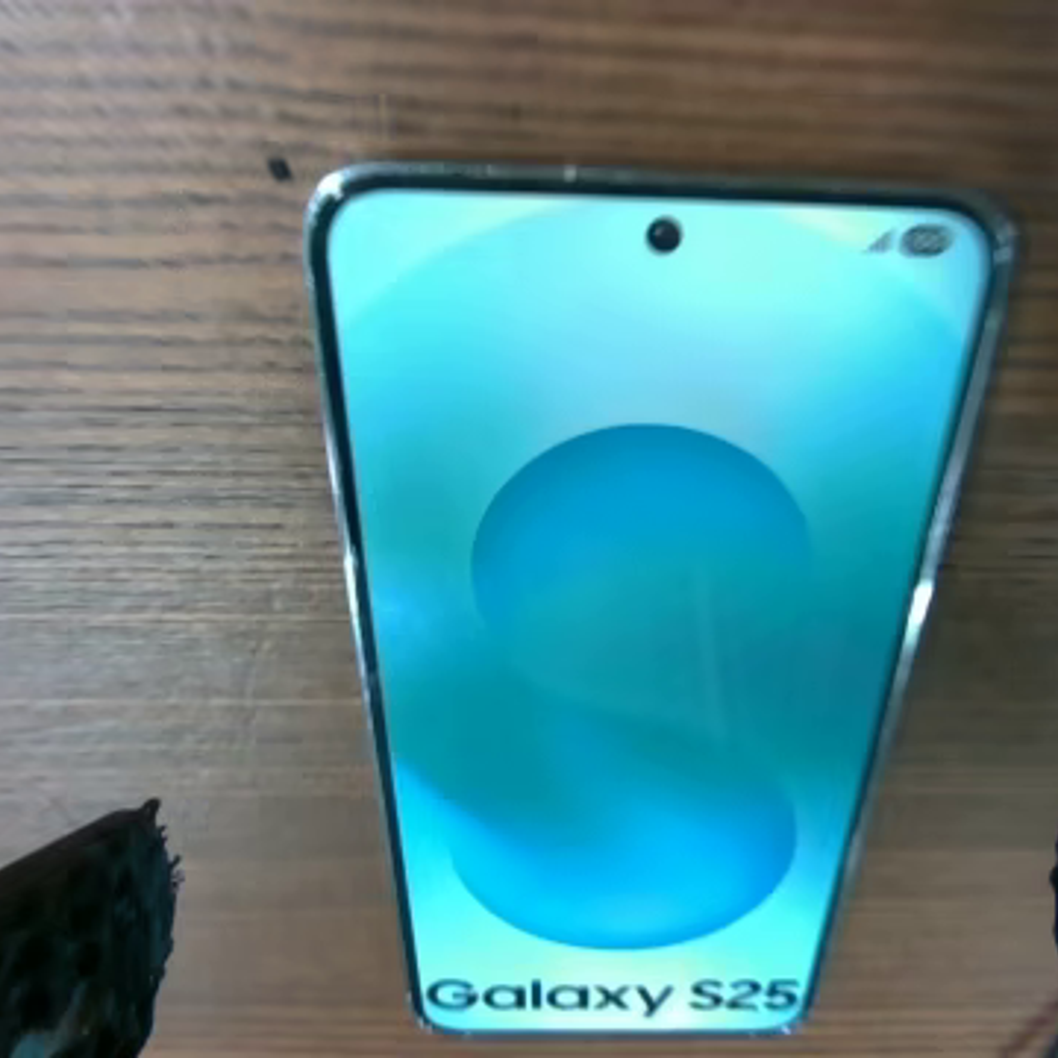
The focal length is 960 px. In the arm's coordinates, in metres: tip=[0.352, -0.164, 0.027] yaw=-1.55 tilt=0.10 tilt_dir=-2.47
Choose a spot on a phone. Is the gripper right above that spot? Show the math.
Phone: at (653, 365)
Spot straight below the gripper: (613, 666)
Gap right in the image ≈ 0.004 m
Gap up in the image ≈ 0.041 m
Image right, in the arm's axes = (cos(yaw), sin(yaw)) = (cos(-1.55), sin(-1.55)) = (0.021, -1.000)
Image up, in the arm's axes = (-sin(yaw), cos(yaw)) = (1.000, 0.021)
Move = gap right × image right + gap up × image up = 0.004 × (0.021, -1.000) + 0.041 × (1.000, 0.021) = (0.041, -0.003) m
New position = tip + move = (0.352, -0.164) + (0.041, -0.003) = (0.393, -0.167) m
Length of the move = √(0.041² + (-0.003)²) = 0.041 m
Lined up (within 0.02 m)? 0.041 ≥ 0.02, so no
